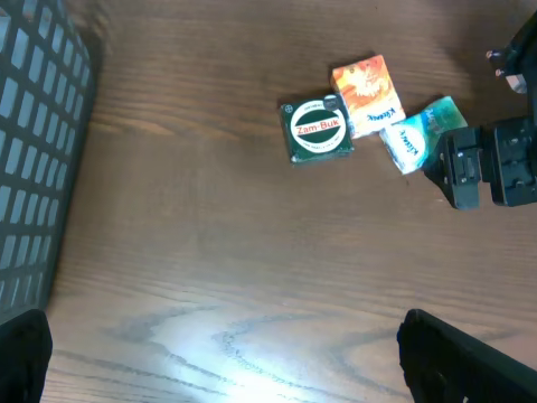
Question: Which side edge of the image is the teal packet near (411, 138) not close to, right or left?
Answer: Left

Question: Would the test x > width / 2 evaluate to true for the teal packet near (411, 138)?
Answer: Yes

